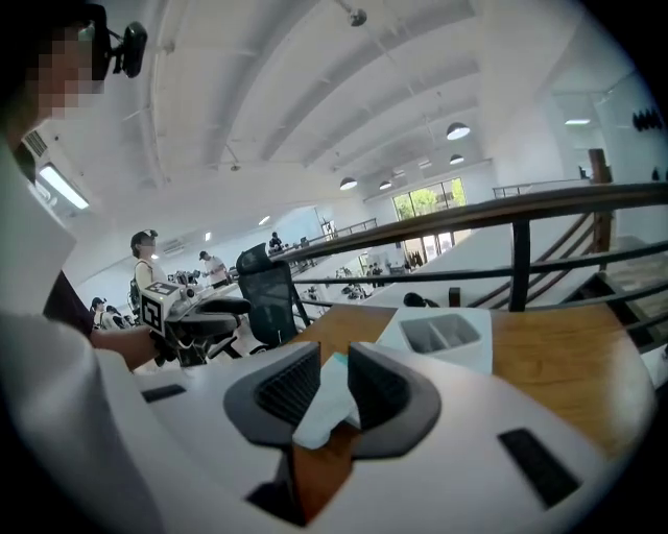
Point (x=221, y=203) appears at a camera distance of 3.71 m.
Out of point (x=217, y=156) and point (x=258, y=251), closest to the camera is point (x=258, y=251).
Looking through the camera, point (x=312, y=255) is about 0.93 m away.
A straight line from point (x=318, y=137) to point (x=205, y=338) would be 5.09 m long.
Looking through the camera, point (x=194, y=207) is about 3.24 m away.
The range from the camera to point (x=318, y=137) is 3.73 m.
The range from the camera to point (x=205, y=338) is 0.21 m.
Taking depth into account, point (x=258, y=251) and point (x=312, y=255) are 0.39 m apart.
